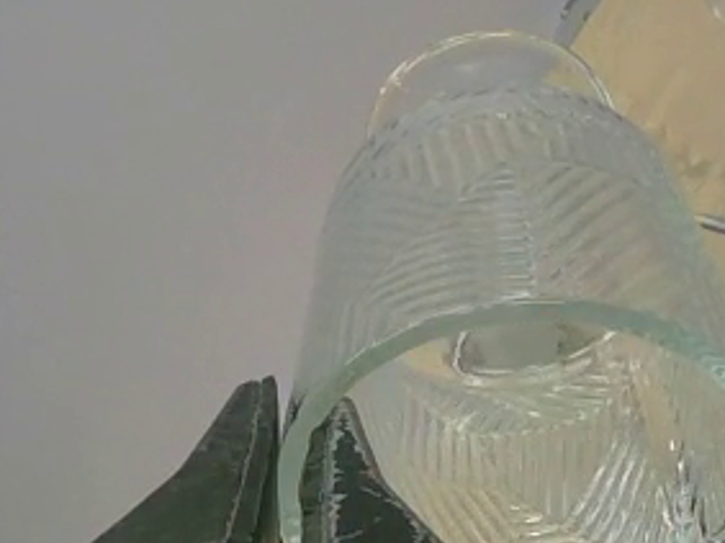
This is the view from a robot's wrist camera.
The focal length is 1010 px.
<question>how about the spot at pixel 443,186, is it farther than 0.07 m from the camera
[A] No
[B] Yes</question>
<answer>[B] Yes</answer>
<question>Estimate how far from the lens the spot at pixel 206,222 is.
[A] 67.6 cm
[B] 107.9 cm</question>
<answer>[A] 67.6 cm</answer>
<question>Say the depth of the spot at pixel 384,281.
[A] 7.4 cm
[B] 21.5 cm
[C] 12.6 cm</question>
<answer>[C] 12.6 cm</answer>
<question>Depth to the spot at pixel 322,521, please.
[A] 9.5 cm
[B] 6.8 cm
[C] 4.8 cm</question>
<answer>[A] 9.5 cm</answer>
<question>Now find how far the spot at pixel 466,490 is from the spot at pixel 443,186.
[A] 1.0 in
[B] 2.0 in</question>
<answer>[B] 2.0 in</answer>
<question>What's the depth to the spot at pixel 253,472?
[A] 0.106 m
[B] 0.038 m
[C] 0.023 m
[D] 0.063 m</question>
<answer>[A] 0.106 m</answer>
